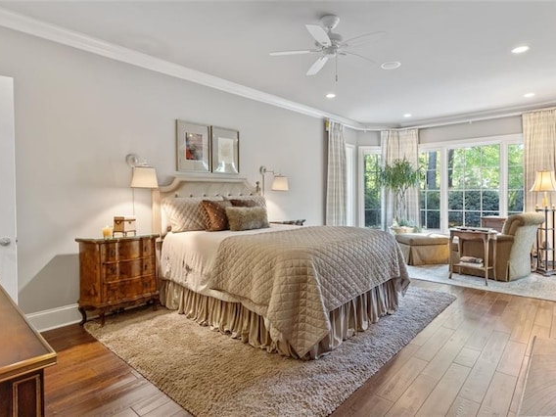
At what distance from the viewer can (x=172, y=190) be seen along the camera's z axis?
12.8ft

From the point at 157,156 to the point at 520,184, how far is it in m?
6.09

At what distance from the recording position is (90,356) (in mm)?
2554

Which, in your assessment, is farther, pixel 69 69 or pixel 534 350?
pixel 69 69

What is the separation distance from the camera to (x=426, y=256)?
18.0 ft

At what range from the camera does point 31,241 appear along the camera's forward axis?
3.02 m

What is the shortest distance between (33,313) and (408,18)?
13.9ft

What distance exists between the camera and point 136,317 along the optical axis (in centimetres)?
333

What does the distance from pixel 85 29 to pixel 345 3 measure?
2373 millimetres

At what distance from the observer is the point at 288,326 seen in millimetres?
2335

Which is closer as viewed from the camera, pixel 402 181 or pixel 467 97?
pixel 467 97

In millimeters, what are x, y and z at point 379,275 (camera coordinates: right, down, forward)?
(975, 644, 3086)

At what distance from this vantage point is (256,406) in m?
1.88

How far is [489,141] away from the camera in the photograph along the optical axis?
19.7ft

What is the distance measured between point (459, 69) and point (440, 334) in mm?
3171

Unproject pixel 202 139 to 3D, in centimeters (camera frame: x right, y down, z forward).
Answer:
(-98, -89, 427)

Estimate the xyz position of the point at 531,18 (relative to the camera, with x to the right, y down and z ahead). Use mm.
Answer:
(2215, -1665, 2757)

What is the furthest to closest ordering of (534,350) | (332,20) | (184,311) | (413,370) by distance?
1. (184,311)
2. (332,20)
3. (413,370)
4. (534,350)

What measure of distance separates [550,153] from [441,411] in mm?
5363

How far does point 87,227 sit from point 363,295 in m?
2.79

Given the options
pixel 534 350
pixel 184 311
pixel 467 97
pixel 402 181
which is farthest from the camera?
pixel 402 181

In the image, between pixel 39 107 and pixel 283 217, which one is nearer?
pixel 39 107

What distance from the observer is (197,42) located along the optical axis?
10.9 feet
